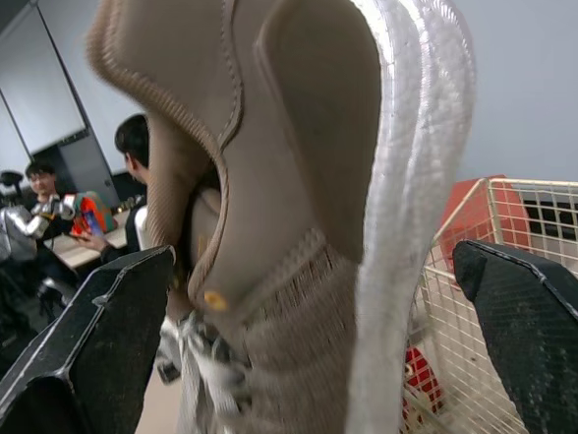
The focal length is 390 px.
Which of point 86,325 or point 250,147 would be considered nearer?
point 86,325

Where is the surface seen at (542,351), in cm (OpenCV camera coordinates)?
(4.6, 2.4, 7.0)

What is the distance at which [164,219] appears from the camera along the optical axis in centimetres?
11.0

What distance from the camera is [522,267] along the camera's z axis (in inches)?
2.98

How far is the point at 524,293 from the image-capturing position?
0.075 meters

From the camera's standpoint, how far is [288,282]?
0.094 m

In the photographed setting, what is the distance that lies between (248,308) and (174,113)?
5.1 centimetres

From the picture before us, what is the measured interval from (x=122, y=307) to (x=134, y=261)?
0.013m

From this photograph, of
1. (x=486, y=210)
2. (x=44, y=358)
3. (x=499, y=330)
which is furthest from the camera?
(x=486, y=210)

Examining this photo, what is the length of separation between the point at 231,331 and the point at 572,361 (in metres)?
0.074

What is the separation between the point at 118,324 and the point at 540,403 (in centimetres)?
7.9

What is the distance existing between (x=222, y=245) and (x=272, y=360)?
0.110ft

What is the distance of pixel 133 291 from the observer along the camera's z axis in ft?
0.251

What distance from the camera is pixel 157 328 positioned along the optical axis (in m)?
0.087

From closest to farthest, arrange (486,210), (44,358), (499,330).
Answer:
1. (44,358)
2. (499,330)
3. (486,210)

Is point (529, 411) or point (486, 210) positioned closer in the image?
point (529, 411)

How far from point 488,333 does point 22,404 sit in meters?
0.091

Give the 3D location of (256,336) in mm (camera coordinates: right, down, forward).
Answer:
(-9, 31, 100)

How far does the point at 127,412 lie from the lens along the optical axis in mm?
70

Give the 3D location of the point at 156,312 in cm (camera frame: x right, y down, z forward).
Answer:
(-3.1, 2.2, 8.8)

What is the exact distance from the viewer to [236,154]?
0.297 ft

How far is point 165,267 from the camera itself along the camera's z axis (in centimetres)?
9.2
